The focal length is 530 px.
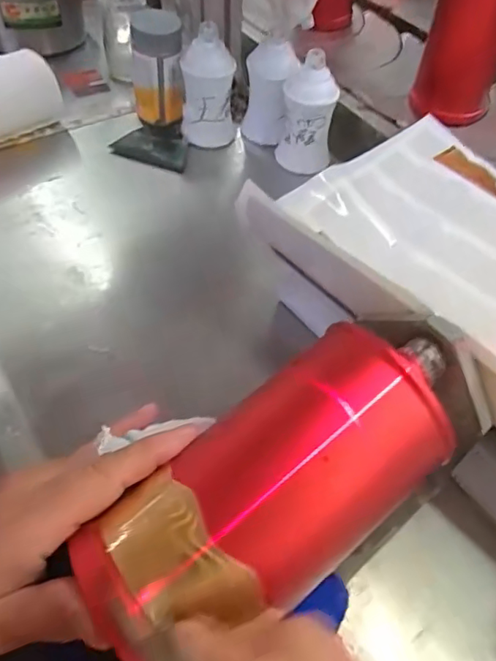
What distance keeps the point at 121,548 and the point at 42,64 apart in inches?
21.18

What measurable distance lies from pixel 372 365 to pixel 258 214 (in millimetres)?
158

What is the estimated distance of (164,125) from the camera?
0.597 m

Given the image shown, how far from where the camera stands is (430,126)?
1.665ft

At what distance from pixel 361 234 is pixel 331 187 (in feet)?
0.154

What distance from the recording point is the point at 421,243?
428 millimetres

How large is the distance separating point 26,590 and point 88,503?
0.132ft

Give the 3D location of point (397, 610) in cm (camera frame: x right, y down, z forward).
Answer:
(8.7, 16.1, 31.5)

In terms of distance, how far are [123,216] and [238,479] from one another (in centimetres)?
41.9

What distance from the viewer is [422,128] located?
0.504 m

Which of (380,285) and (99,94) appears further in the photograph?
(99,94)

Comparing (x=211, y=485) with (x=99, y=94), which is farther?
(x=99, y=94)

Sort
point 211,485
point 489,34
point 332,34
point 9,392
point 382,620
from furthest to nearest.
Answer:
point 332,34, point 489,34, point 9,392, point 382,620, point 211,485

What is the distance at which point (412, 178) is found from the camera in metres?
0.468

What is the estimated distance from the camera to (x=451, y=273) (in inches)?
16.45

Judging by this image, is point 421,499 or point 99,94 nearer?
point 421,499

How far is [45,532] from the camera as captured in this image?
0.231 meters

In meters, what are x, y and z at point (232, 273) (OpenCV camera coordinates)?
(-0.017, -0.068, 0.625)

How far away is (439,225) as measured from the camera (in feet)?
1.444

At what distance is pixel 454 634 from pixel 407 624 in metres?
0.029

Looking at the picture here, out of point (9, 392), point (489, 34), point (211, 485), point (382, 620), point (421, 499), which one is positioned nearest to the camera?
point (211, 485)

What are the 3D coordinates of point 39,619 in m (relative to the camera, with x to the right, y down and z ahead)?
(-0.081, 0.113, 0.226)

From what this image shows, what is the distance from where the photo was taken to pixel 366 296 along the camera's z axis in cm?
32.5
